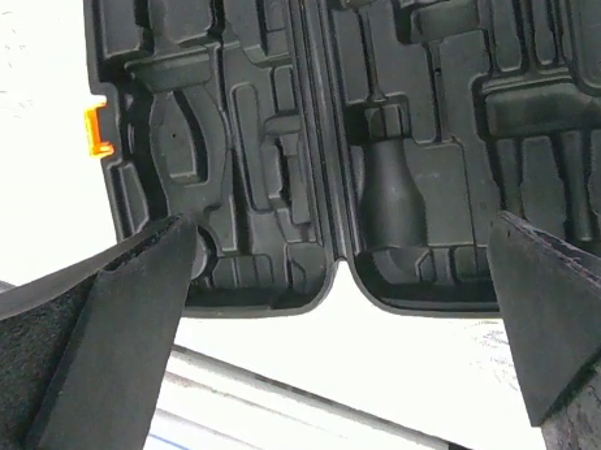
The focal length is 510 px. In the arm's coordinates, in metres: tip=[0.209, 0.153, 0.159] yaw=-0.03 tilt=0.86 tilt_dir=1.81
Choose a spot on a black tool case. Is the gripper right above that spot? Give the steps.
Black tool case: pixel (347, 74)
Where the gripper would land: (415, 181)
Offset right in the picture ≈ -0.038 m
Offset up in the picture ≈ 0.058 m
Picture right, in the arm's axes = (cos(yaw), sin(yaw)) = (cos(-0.03), sin(-0.03)) = (1.000, -0.030)
Picture up, in the arm's axes = (-sin(yaw), cos(yaw)) = (0.030, 1.000)
Move = offset right × picture right + offset up × picture up = -0.038 × (1.000, -0.030) + 0.058 × (0.030, 1.000) = (-0.036, 0.059) m
Target = tip + move = (0.209, 0.153) + (-0.036, 0.059) = (0.173, 0.212) m
Length of the move = √((-0.036)² + 0.059²) = 0.069 m
Lined up (within 0.02 m)? 0.069 ≥ 0.02, so no
